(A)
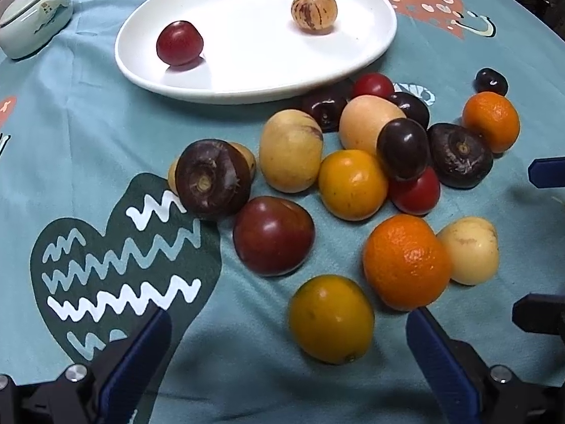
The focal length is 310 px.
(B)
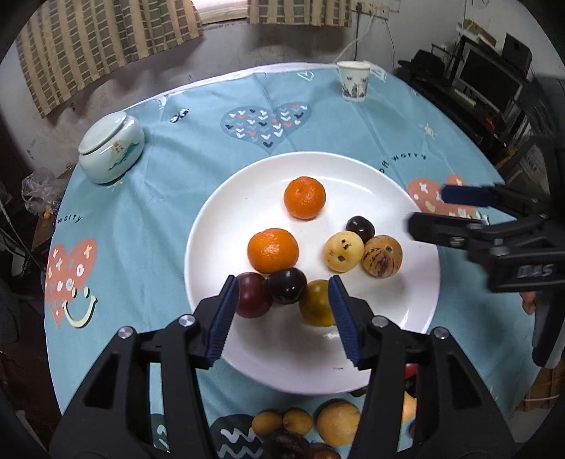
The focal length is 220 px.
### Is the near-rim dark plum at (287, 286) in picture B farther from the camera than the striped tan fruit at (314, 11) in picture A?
No

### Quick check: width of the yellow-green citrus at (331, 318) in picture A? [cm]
3.8

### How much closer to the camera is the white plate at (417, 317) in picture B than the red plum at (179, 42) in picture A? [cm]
3.7

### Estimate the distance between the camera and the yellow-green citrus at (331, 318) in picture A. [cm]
12.1

